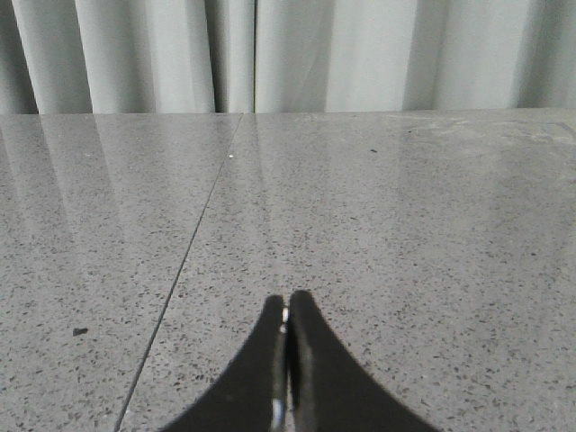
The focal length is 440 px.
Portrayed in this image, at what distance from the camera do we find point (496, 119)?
2.045ft

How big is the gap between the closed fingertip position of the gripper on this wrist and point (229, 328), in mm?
132

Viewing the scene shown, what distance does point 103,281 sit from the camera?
0.28 metres

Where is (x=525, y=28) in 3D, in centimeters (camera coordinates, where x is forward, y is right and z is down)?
(63.2, 33.9, -25.1)

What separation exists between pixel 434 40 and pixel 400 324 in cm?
54.2

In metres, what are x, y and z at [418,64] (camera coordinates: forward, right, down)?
(0.664, 0.199, -0.210)

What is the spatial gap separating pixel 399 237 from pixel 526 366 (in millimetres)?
129

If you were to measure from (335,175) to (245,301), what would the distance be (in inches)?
8.39

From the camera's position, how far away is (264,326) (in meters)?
0.09

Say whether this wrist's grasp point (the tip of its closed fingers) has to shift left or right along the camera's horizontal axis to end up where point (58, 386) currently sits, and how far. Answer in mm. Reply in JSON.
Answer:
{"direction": "left", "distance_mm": 107}

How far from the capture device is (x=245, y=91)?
0.67 metres

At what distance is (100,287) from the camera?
10.80 inches

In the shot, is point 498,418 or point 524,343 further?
point 524,343

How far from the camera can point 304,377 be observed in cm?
7.6

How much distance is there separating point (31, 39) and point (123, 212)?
0.44 metres

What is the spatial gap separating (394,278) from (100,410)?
17.7cm

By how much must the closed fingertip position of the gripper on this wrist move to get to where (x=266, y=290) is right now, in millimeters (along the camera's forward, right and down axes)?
(153, -14, 20)

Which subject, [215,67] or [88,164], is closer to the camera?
[88,164]

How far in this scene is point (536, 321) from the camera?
24.2 cm

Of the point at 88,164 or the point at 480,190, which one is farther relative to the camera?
the point at 88,164

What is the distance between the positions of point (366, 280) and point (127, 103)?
554 mm

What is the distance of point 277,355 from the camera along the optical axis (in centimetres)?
8.3

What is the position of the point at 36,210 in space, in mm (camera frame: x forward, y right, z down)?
(375, -209, 4)

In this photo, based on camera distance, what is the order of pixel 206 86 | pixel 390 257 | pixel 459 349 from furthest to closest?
1. pixel 206 86
2. pixel 390 257
3. pixel 459 349

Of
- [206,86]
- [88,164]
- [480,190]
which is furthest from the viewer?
[206,86]

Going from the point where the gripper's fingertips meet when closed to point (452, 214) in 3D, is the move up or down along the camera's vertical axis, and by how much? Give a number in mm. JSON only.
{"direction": "up", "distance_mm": 25}

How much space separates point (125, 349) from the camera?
0.23m
